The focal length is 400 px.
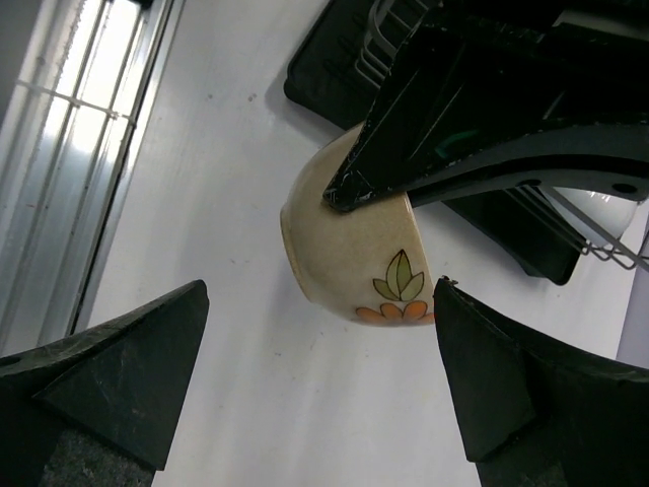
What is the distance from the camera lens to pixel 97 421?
8.1cm

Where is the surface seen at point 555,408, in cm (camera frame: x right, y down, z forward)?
(3.8, 2.8, 6.7)

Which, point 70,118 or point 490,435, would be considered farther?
point 70,118

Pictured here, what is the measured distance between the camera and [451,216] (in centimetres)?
48.5

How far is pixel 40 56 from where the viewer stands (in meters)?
0.335

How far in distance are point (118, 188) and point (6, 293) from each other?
0.125 m

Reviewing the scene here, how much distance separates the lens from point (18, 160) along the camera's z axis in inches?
13.07

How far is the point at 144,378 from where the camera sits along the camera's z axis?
10.1cm

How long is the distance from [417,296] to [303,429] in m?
0.313

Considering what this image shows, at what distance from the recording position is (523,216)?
477 millimetres

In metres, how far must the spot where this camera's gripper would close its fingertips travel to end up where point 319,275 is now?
0.037

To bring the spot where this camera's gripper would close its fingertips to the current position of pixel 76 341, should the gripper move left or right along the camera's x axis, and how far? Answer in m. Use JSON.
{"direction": "left", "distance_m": 0.052}

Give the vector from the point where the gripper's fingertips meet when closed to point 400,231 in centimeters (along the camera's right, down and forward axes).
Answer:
(3.3, -2.3, 1.8)

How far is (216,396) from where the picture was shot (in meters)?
0.395

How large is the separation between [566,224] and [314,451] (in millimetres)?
385

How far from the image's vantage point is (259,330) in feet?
1.339

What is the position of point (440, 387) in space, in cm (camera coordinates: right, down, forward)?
(13.2, 17.8, 48.7)

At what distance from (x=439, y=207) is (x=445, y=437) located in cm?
28.5

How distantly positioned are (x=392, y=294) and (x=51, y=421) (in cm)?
13.5

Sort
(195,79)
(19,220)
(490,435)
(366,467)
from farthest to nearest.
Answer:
(366,467) > (195,79) > (19,220) > (490,435)

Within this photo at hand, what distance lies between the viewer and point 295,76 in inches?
14.89

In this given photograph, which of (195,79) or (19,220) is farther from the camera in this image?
(195,79)

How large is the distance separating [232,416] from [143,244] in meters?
0.193

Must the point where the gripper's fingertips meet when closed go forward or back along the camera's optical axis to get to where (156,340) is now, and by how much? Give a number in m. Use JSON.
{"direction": "back", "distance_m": 0.042}

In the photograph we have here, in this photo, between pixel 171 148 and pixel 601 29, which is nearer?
pixel 601 29

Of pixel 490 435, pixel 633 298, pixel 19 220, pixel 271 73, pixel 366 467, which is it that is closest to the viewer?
pixel 490 435

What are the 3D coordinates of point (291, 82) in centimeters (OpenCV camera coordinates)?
(-3.9, -15.1, 37.8)
